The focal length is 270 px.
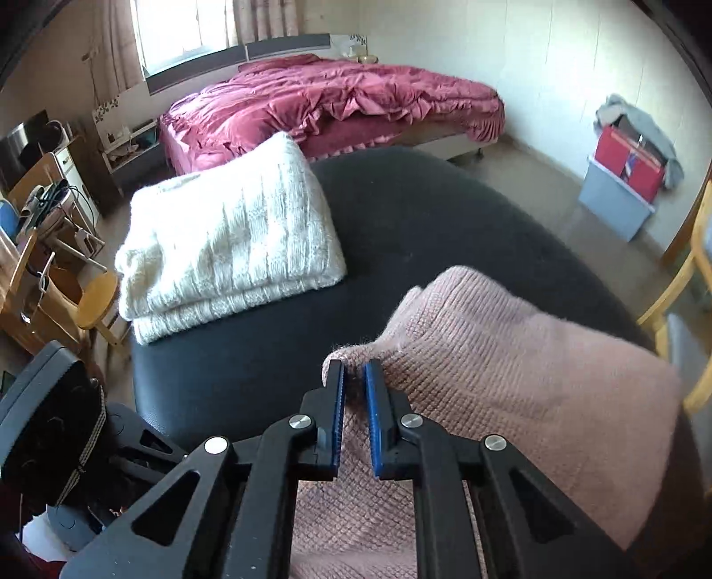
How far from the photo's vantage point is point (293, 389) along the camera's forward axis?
0.639 feet

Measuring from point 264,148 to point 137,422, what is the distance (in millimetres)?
308

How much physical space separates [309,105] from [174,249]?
69.4 cm

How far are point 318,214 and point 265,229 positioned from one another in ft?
0.167

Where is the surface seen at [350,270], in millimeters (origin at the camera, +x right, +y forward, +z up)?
(-1, 263, 25)

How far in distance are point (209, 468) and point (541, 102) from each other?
254.2cm

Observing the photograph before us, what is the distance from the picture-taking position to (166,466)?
0.337 feet

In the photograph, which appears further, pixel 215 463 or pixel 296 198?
pixel 296 198

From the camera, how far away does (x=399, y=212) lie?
12.44 inches

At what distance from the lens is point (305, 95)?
0.659m

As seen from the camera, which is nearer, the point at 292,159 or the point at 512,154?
the point at 292,159

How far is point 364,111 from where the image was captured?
742 mm

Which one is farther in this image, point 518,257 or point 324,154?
point 324,154

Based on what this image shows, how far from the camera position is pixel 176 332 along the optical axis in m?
0.229

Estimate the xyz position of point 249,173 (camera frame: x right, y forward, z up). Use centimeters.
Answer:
(-10.8, 25.6, 13.1)

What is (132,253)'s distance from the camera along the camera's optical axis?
20.2 cm

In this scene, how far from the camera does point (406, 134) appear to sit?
92.5 centimetres
